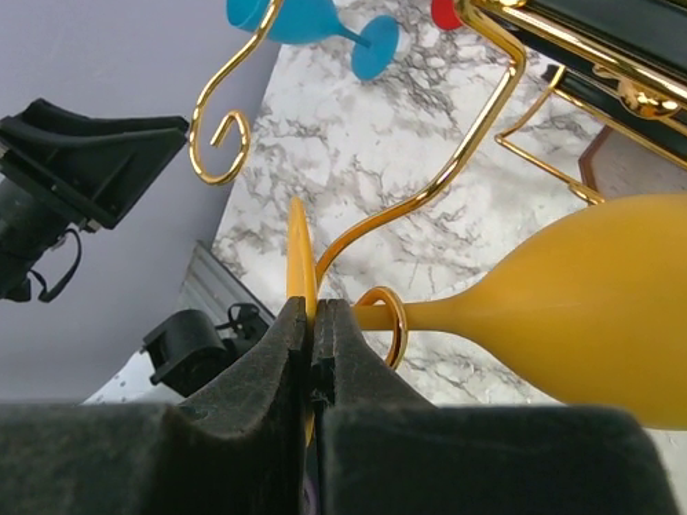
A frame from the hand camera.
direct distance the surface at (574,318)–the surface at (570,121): 30.0 cm.
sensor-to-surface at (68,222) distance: 40.9 cm.
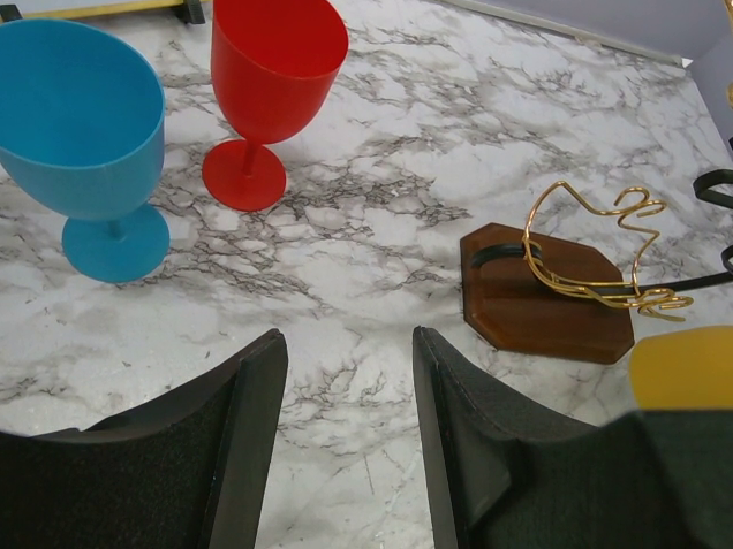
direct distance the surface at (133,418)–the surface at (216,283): 30.2 cm.
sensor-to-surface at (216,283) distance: 36.8 cm.
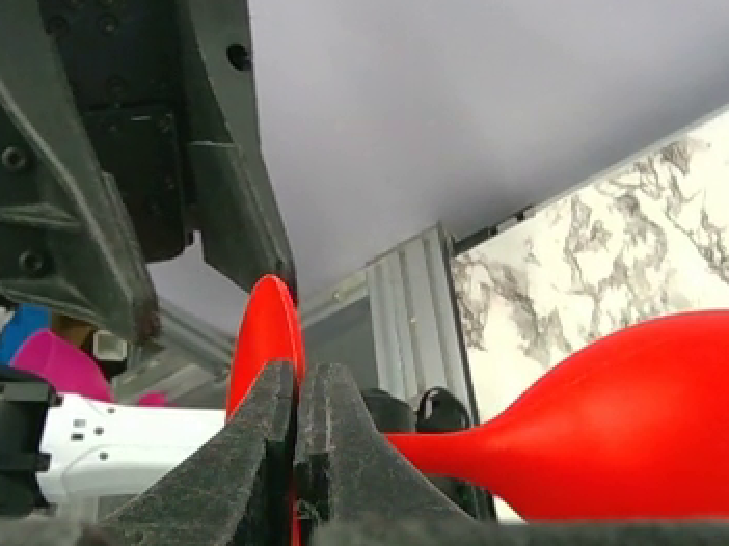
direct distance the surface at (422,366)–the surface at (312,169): 20.8 cm.
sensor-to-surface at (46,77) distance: 20.9 cm.
